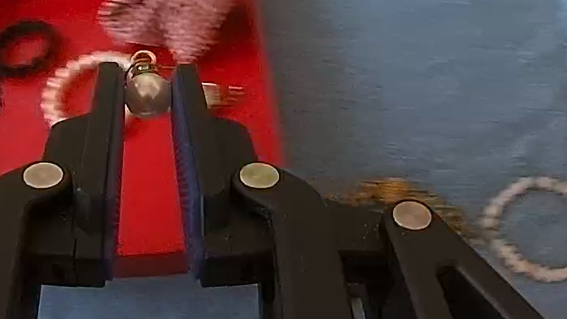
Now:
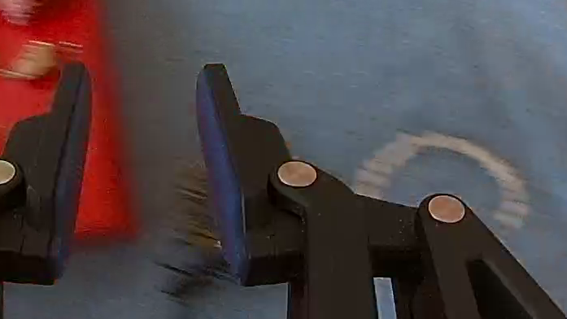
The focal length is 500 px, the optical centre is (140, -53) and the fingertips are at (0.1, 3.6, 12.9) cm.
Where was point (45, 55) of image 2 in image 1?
[210, 95]
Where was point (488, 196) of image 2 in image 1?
out of view
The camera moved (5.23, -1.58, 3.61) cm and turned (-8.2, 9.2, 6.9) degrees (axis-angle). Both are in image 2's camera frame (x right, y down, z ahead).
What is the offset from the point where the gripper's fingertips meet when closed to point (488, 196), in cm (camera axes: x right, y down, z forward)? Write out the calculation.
Match in image 1: out of view, so can't triangulate
Depth by eye: about 14.5 cm
Right of the camera: about 13.9 cm
Down from the camera: about 9.9 cm
From the fingertips = (right, down, depth) - fingertips = (13.9, 9.9, 14.5) - (0.1, 3.6, 12.9) = (13.8, 6.3, 1.6) cm
Would closing now pinch that exact spot? no
